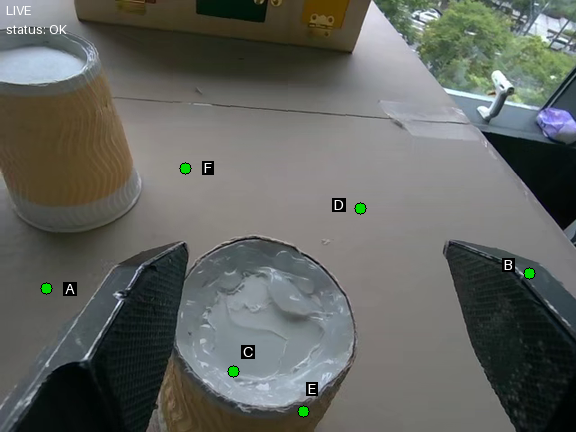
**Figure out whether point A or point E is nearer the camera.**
Point E

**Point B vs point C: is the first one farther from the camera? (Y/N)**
N

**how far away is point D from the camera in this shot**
9.8 inches

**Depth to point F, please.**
9.6 inches

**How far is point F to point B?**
8.4 inches

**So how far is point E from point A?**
5.9 inches

